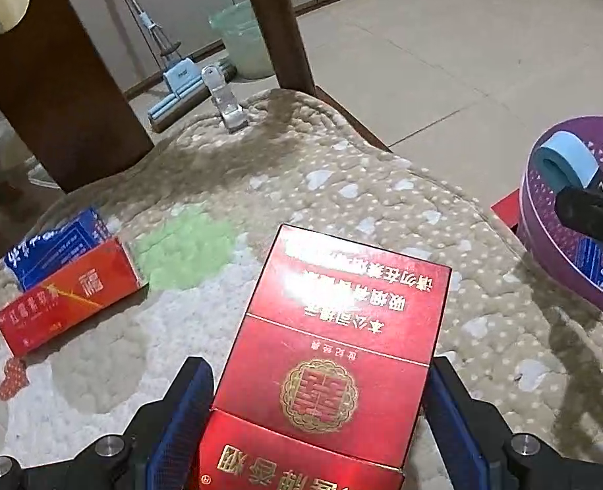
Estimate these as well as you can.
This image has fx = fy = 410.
range delta the surface at 95,26 minus the surface at 309,428: 41 inches.
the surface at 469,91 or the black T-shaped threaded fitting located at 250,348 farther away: Black T-shaped threaded fitting not found.
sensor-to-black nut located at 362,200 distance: Black nut not found.
